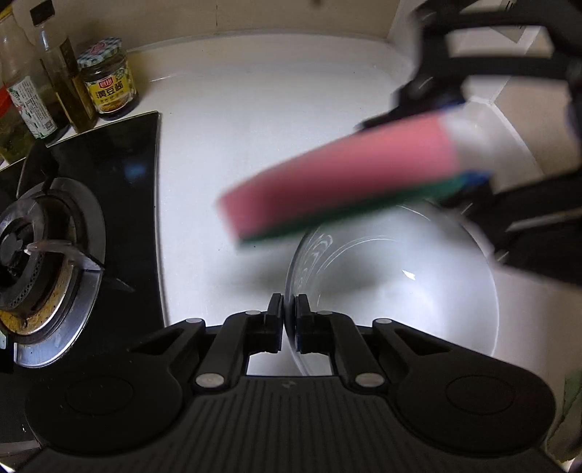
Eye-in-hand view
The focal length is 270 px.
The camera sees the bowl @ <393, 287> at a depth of 19.9 cm.
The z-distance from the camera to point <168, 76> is 32.0 cm.
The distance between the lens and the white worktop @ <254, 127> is 29.2 cm.
